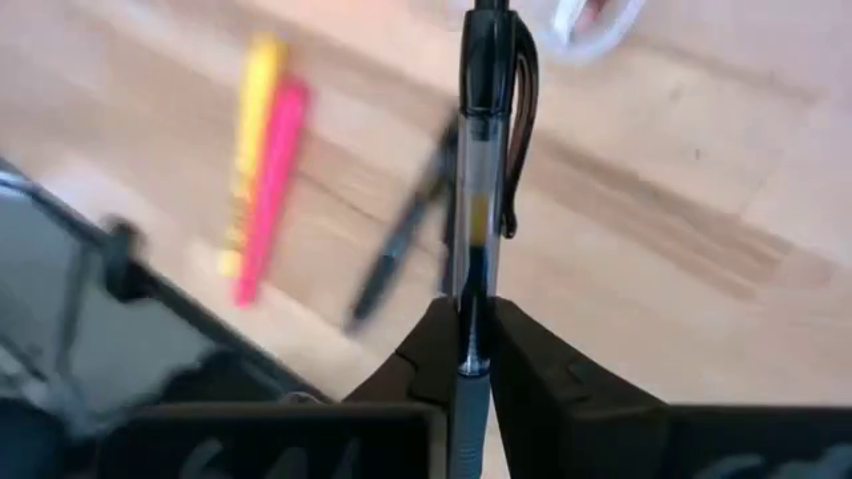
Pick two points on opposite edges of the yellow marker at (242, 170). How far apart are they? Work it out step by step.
Real size ~ 13.2 cm
Endpoints: (221, 270), (271, 34)
Size in the image = sqrt((271 - 221)**2 + (270 - 34)**2) = 241 px
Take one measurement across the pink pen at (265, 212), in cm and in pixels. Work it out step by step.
Real size ~ 12.6 cm
Endpoints: (246, 304), (294, 80)
Size in the image = sqrt((294 - 246)**2 + (304 - 80)**2) = 229 px
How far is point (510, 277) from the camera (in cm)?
19.1
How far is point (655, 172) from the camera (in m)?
0.164
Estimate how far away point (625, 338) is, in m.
0.178
